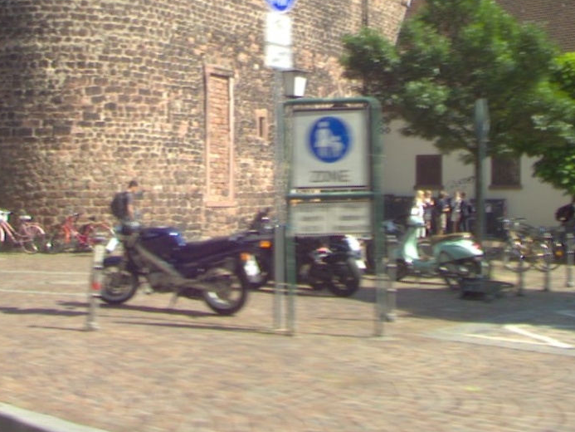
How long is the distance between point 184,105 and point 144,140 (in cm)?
195

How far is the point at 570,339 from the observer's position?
28.0 ft

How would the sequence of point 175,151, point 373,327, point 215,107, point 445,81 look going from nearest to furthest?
point 373,327 < point 445,81 < point 175,151 < point 215,107

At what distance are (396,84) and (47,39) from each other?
9.68 metres

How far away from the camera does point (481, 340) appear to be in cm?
812

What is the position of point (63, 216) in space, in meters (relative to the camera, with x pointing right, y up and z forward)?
(-5.89, 0.00, 20.81)

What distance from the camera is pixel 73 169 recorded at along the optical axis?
20818 millimetres

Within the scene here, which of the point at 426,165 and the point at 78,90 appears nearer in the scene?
the point at 78,90

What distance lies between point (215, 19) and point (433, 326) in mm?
17268

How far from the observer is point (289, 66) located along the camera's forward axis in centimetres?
835

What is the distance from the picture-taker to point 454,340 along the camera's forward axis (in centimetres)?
802

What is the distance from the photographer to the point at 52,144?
20.8m

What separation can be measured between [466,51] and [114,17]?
9.83 m

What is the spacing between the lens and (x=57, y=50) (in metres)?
20.8

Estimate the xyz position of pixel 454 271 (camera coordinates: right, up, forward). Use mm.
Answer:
(2581, -826, 13198)

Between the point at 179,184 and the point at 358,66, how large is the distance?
29.1 ft

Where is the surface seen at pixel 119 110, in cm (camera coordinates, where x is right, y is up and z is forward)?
(-453, 269, 2136)

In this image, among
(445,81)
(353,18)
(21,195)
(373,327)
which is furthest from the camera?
(353,18)

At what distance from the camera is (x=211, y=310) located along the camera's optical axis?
936cm

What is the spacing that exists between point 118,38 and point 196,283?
45.4 ft

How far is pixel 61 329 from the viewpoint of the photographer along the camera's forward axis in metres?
7.64

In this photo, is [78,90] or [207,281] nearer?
[207,281]

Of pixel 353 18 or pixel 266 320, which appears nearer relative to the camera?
pixel 266 320
